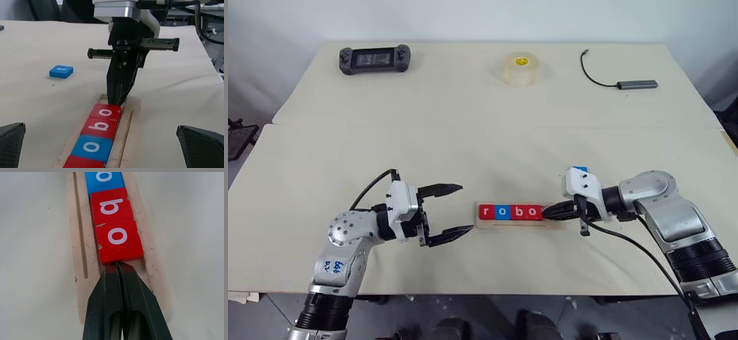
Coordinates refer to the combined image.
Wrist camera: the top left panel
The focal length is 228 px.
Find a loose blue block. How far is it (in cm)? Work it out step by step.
Pixel: (60, 71)
Endpoints: (50, 71), (72, 72)
Apparent span = √((72 - 50)² + (72 - 71)²) = 22 px
Real span ≈ 3.7 cm
Distance = focal length · real span / apparent span = 228 · 3.7 / 22 = 38.3 cm
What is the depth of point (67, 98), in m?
0.314
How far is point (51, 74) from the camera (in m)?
0.375
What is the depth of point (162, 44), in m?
0.255
